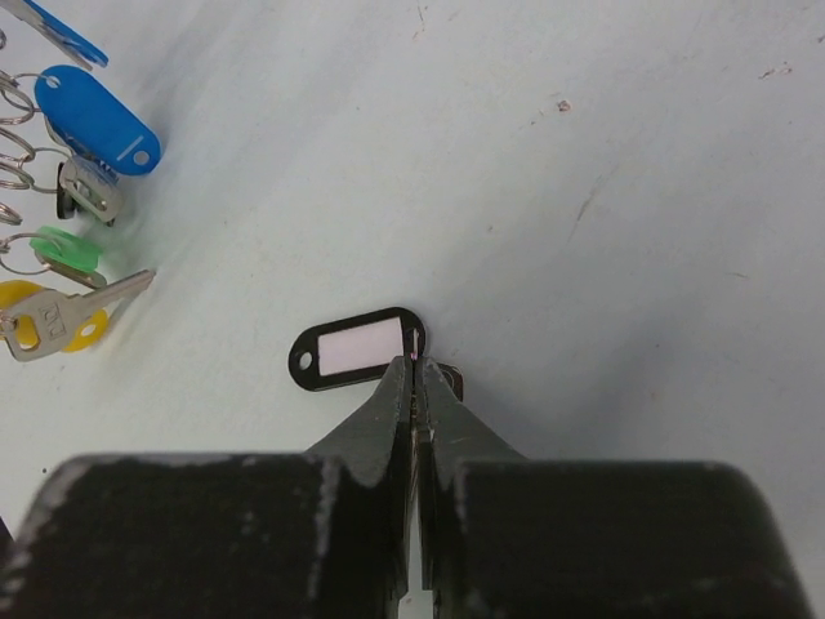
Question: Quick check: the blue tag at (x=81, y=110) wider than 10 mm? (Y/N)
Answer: Y.

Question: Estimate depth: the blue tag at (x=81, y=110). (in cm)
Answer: About 19.5 cm.

